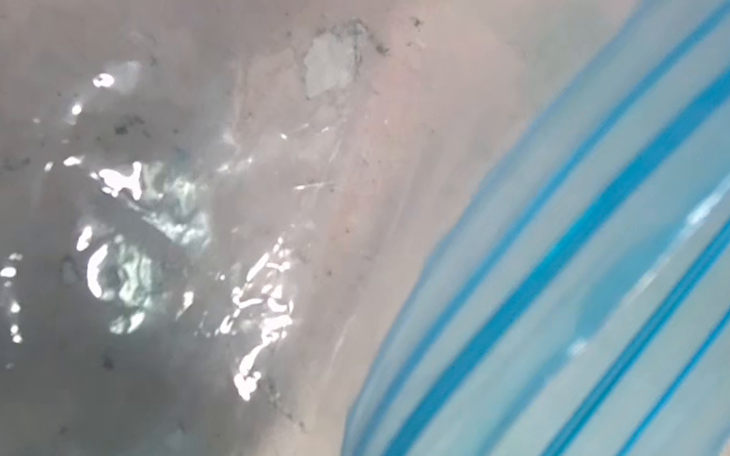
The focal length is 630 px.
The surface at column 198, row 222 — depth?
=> Roughly 11.6 cm
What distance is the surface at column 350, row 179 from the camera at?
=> Roughly 12.6 cm
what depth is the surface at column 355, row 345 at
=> Roughly 13.1 cm
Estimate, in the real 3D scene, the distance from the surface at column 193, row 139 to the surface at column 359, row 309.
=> Roughly 4.6 cm
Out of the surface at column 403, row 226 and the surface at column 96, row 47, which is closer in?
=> The surface at column 96, row 47
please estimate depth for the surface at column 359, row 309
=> Roughly 13.0 cm
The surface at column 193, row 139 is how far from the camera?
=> Roughly 11.3 cm
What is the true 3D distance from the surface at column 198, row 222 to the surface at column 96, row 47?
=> Roughly 3.4 cm
